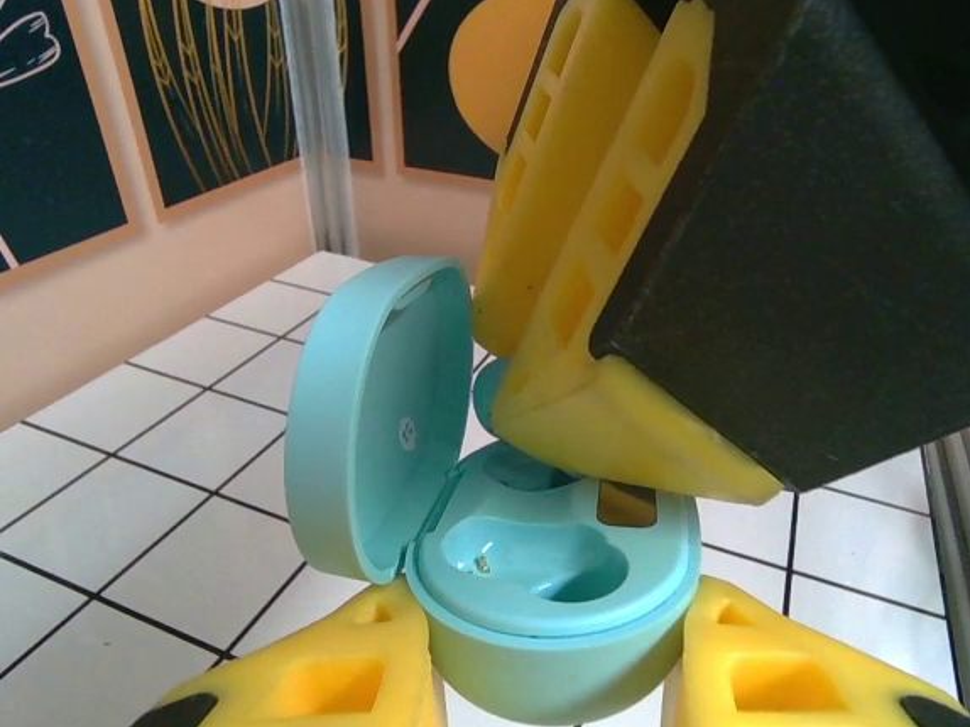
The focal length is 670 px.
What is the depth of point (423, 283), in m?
0.092
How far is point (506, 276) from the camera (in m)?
0.114
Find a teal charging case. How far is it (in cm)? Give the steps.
Pixel: (553, 579)
Opposite edges: (309, 338), (655, 685)
Span in the image = sqrt((655 - 309)^2 + (685 - 338)^2) = 490 px
True span: about 5.9 cm
Depth = focal length * true span / span in the image = 670 * 5.9 / 490 = 8.1 cm
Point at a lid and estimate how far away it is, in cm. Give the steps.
Pixel: (381, 386)
Opposite edges: (352, 575), (401, 259)
Span in the image = sqrt((401 - 352)^2 + (575 - 259)^2) = 320 px
True span: about 4.2 cm
Depth = focal length * true span / span in the image = 670 * 4.2 / 320 = 8.8 cm
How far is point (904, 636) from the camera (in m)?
0.415
